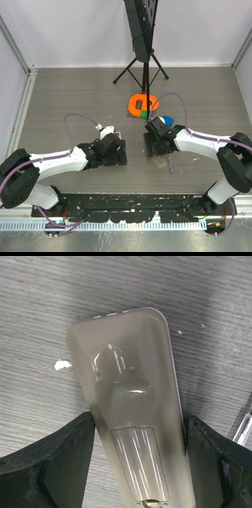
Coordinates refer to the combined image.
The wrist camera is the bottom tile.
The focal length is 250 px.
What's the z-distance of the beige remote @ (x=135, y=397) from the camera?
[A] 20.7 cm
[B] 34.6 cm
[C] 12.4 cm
[C]
